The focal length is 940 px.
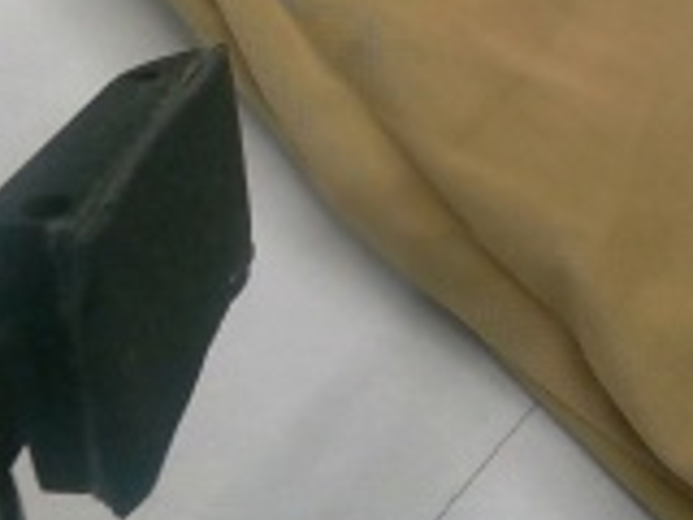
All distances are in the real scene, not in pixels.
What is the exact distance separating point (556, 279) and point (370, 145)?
4.0 cm

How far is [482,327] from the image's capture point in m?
0.165

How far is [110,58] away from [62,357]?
12.5cm

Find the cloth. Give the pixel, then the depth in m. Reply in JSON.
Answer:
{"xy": [591, 119], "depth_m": 0.162}

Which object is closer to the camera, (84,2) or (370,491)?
(370,491)

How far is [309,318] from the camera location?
0.171 m

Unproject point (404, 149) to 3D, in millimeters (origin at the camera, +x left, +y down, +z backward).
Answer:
(-10, -19, -162)

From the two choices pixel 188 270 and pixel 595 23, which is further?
pixel 595 23

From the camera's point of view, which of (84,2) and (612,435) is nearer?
(612,435)

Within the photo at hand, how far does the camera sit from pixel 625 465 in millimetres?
160

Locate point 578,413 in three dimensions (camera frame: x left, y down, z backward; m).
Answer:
(-0.040, 0.027, -0.161)

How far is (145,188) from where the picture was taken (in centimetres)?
8.6

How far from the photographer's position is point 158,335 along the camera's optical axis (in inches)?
3.60

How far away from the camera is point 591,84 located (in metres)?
0.165

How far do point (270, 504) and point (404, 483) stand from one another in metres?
0.022

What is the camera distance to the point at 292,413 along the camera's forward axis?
0.164 meters

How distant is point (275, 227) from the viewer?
179mm
